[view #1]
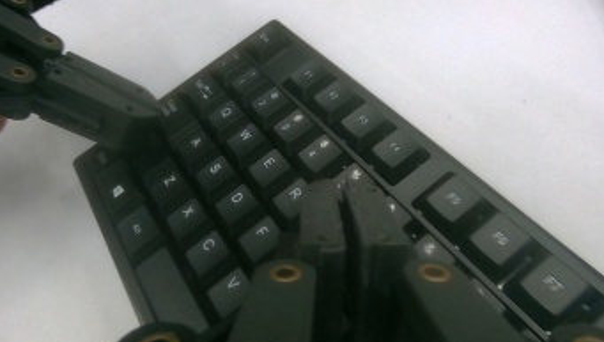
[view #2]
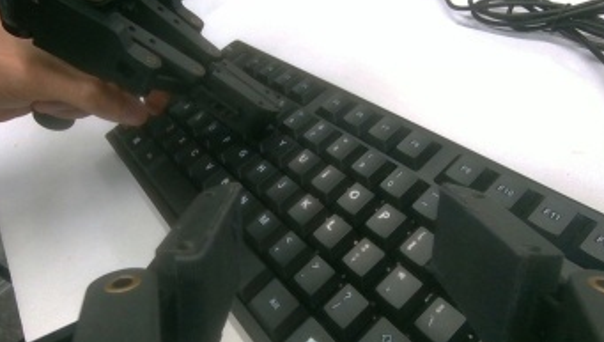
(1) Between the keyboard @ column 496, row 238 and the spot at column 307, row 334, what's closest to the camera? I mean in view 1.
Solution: The spot at column 307, row 334
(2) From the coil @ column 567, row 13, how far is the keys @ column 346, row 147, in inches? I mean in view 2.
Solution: 6.4 inches
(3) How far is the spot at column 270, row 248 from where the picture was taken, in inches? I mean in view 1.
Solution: 5.4 inches
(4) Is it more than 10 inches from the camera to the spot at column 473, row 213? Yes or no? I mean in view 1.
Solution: No
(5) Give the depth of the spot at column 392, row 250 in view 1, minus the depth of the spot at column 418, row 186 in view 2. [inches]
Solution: -4.0 inches
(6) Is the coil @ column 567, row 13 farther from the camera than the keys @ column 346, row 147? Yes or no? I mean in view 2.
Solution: Yes
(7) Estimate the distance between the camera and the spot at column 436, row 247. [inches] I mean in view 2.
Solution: 3.8 inches
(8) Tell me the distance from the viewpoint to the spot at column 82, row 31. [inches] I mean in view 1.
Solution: 10.9 inches
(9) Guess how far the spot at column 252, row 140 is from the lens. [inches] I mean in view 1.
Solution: 6.5 inches
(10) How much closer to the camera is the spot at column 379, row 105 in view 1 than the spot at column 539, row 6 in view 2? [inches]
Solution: 3.5 inches
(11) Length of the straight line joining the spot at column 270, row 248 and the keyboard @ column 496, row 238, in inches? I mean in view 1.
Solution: 2.9 inches
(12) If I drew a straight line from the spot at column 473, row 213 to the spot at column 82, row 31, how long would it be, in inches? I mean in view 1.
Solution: 11.2 inches
